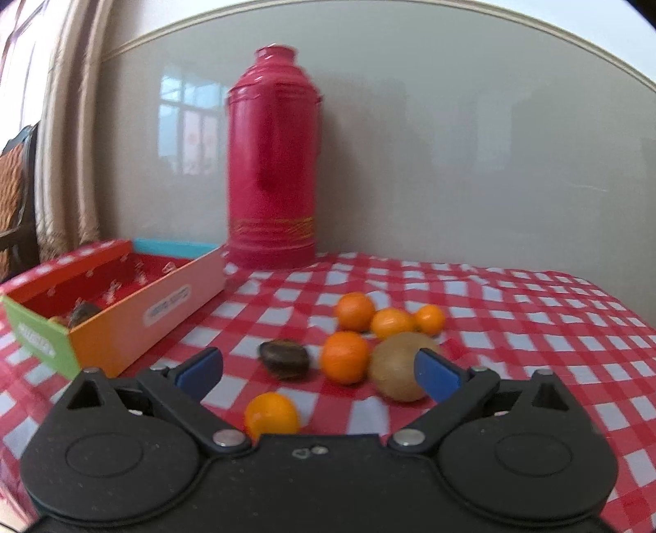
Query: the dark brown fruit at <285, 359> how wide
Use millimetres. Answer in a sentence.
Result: The real width of the dark brown fruit at <285, 359> is roughly 37 mm.
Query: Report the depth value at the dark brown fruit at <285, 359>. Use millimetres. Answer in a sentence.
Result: The distance from the camera to the dark brown fruit at <285, 359> is 213 mm.
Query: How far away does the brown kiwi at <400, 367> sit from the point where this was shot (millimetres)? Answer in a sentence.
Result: The z-distance from the camera to the brown kiwi at <400, 367> is 191 mm.
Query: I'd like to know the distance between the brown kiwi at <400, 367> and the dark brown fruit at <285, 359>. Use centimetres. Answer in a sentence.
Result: Measured point to point, the brown kiwi at <400, 367> and the dark brown fruit at <285, 359> are 8.1 cm apart.
